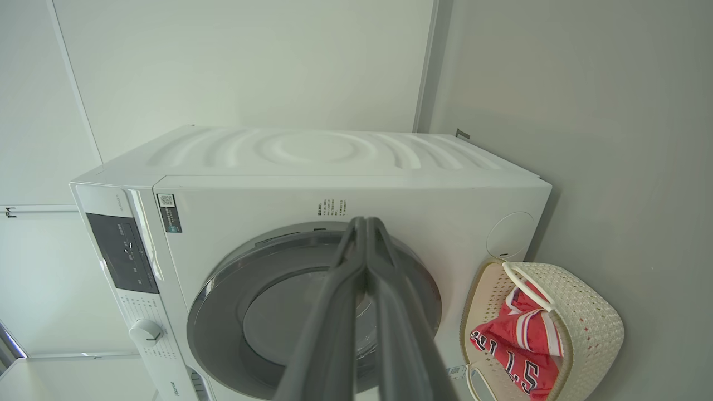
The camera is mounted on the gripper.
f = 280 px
**Could you estimate how far point [187, 225] is from the camera?**
Its depth is about 16.8 in.

**Distance of point [175, 213] from the lens?**
16.5 in.

**Please compute the straight-line distance between point [250, 87] and point [175, 213].**
Approximately 23.3 in.

